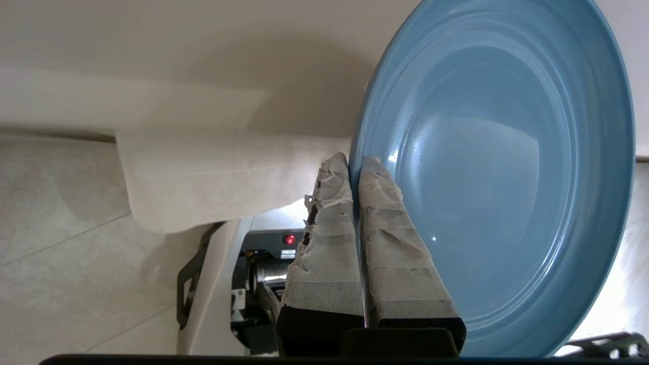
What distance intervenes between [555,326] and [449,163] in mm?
111

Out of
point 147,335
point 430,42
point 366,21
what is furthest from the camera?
point 147,335

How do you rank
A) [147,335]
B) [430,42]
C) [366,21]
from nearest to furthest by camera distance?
[430,42]
[366,21]
[147,335]

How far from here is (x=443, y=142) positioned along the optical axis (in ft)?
0.545

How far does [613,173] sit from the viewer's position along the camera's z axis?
18.9 centimetres

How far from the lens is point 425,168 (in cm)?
16.4

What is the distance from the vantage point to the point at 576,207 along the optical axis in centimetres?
19.7

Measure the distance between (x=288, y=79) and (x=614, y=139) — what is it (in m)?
0.198

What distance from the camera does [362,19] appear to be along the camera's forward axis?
0.236 metres

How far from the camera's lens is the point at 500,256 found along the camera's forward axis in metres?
0.186

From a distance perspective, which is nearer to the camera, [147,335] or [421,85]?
[421,85]

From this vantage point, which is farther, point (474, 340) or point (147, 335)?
point (147, 335)

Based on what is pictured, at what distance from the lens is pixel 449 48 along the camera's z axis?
15.4 cm

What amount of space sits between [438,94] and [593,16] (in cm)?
8.5

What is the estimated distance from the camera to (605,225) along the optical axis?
191 millimetres

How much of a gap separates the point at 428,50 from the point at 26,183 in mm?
1044

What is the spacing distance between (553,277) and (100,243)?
1.033m

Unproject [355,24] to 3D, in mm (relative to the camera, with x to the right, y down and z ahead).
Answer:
(22, -118, 234)

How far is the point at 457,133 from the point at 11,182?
3.476 feet

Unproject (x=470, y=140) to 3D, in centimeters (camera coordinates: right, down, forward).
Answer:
(7.6, -2.5, 17.2)

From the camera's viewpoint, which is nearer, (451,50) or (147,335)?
(451,50)

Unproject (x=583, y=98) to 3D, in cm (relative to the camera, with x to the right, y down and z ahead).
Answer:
(14.6, -5.1, 18.3)

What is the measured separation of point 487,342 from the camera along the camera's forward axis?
0.579ft
